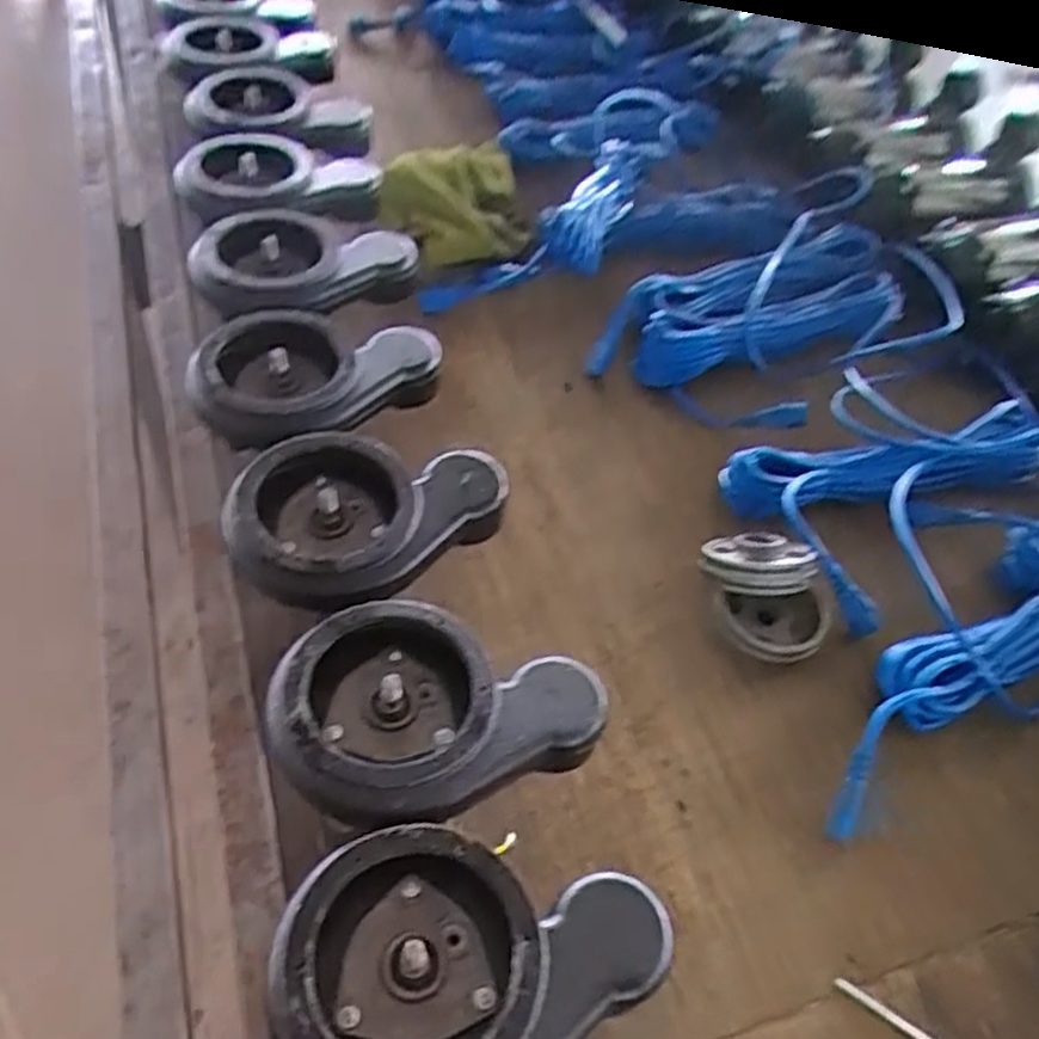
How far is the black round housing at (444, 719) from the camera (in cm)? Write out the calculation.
Opposite edges: (263, 715), (607, 713)
Actual size ~ 18.4 cm
Size in the image = sqrt((607 - 263)**2 + (715 - 713)**2) = 344 px
Focal length ~ 870 px
Distance from the camera = focal length * actual size / size in the image = 870 * 18.4 / 344 = 46.5 cm
